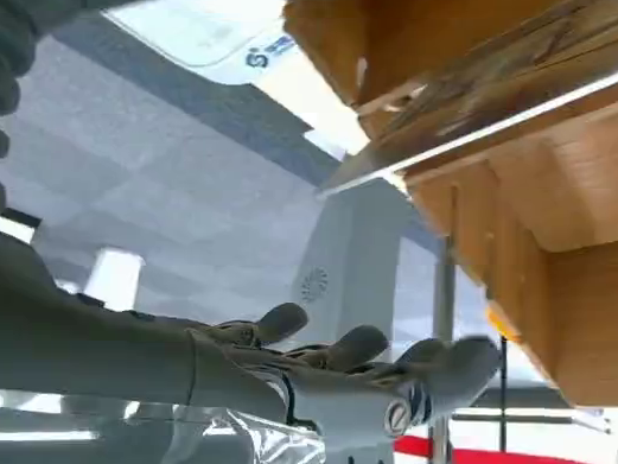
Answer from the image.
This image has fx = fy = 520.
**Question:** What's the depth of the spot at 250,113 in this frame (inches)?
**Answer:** 60.5 inches.

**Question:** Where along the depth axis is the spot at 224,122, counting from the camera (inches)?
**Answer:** 62.9 inches.

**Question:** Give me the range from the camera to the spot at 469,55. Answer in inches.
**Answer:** 4.5 inches.

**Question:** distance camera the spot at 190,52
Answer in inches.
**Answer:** 8.1 inches.

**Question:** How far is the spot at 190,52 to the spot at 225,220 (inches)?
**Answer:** 79.9 inches.

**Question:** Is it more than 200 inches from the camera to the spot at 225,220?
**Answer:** Nope.

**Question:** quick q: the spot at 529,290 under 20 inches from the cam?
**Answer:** Yep.

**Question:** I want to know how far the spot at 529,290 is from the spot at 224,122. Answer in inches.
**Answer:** 58.7 inches.

